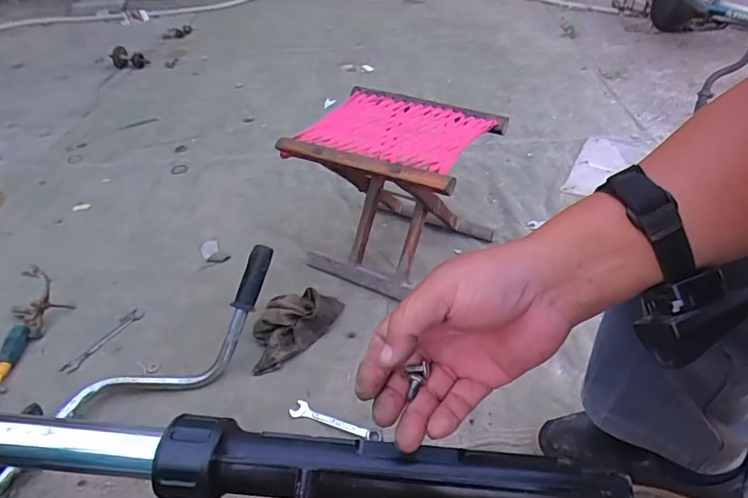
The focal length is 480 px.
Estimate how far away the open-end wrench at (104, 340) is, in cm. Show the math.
Edge pixels: (63, 372), (141, 310)
Actual size across the line of sight ≈ 18.3 cm
Size in pixels = √((141 - 63)² + (372 - 310)²) = 100 px
Distance = focal length × actual size / size in pixels = 480 × 18.3 / 100 = 87.8 cm
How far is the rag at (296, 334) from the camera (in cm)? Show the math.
Edge pixels: (253, 375), (342, 302)
Actual size across the line of sight ≈ 20.6 cm
Size in pixels = √((342 - 253)² + (375 - 302)²) = 115 px
Distance = focal length × actual size / size in pixels = 480 × 20.6 / 115 = 86.0 cm
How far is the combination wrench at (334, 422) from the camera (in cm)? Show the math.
Edge pixels: (289, 409), (381, 436)
Actual size across the line of sight ≈ 14.7 cm
Size in pixels = √((381 - 289)² + (436 - 409)²) = 96 px
Distance = focal length × actual size / size in pixels = 480 × 14.7 / 96 = 73.5 cm
